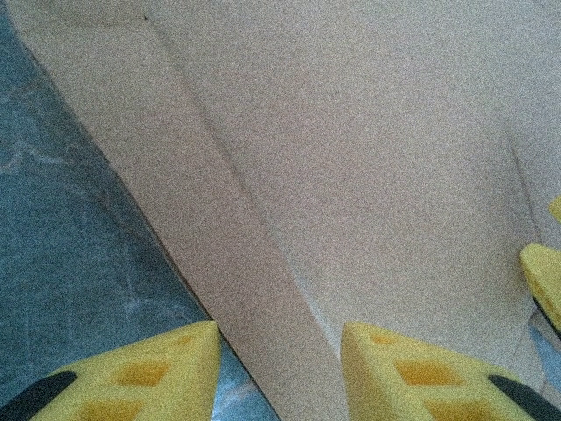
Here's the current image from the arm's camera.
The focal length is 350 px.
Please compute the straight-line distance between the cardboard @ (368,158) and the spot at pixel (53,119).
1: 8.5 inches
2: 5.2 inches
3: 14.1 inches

2

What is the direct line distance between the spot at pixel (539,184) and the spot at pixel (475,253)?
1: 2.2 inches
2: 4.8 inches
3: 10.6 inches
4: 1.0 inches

2

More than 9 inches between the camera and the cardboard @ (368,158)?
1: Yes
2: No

2

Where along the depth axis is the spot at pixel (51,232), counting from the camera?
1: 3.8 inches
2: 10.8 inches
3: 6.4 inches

1

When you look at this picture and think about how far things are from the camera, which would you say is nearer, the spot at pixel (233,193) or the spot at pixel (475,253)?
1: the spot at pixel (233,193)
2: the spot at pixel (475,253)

1

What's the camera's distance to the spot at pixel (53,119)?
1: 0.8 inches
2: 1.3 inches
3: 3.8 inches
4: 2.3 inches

3

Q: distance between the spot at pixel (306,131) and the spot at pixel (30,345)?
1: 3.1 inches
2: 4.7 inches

2

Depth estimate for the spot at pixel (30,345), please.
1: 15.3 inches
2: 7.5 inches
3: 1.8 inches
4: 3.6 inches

4

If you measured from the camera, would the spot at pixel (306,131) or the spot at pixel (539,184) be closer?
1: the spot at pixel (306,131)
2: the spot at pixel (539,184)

1

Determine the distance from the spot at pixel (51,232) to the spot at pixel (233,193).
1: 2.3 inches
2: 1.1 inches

1

